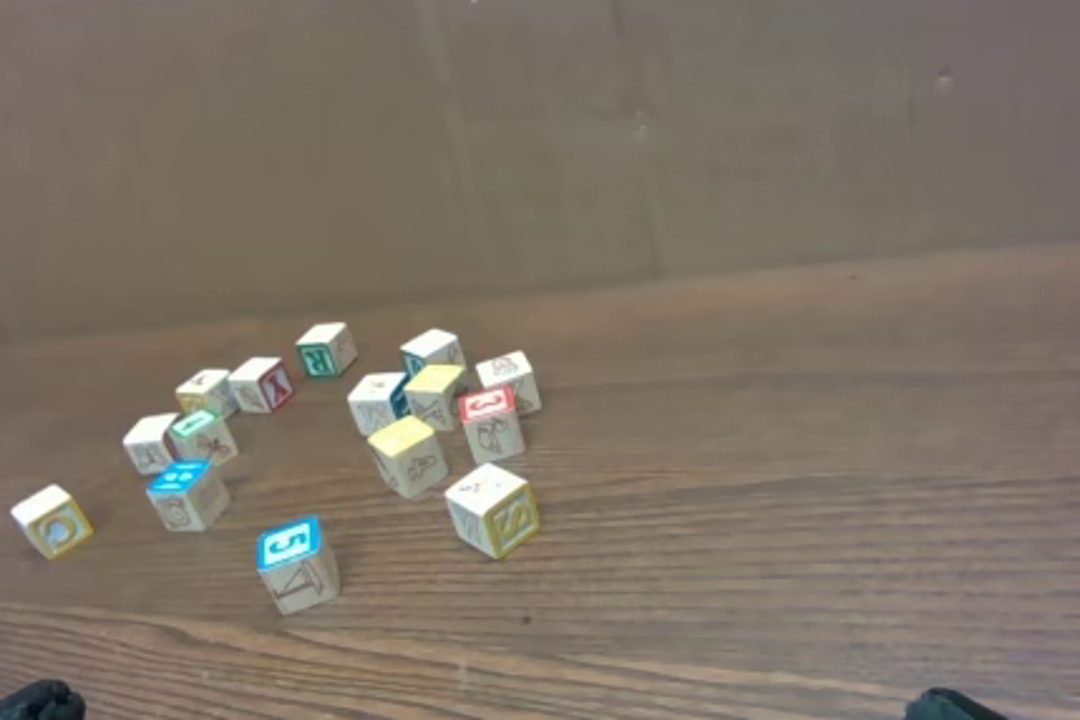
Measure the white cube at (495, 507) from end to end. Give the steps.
True size ≈ 4.3 cm
Edges: (459, 534), (528, 484)
Size in pixels = √((528 − 459)² + (534 − 484)²) = 85 px
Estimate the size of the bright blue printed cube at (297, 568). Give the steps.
True size ≈ 4.1 cm
Edges: (282, 528), (311, 605)
Size in pixels = √((311 − 282)² + (605 − 528)²) = 82 px
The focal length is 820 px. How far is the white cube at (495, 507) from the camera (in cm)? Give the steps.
Depth = focal length × true size / size in pixels = 820 × 4.3 / 85 = 41.5 cm
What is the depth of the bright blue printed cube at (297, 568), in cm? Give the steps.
Depth = focal length × true size / size in pixels = 820 × 4.1 / 82 = 41.0 cm
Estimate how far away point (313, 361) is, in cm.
62.1
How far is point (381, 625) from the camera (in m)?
0.377
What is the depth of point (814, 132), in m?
0.545
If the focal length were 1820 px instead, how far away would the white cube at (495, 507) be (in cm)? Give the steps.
Depth = focal length × true size / size in pixels = 1820 × 4.3 / 85 = 92.1 cm
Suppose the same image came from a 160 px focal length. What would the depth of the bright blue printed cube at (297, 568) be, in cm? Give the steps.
Depth = focal length × true size / size in pixels = 160 × 4.1 / 82 = 8.0 cm
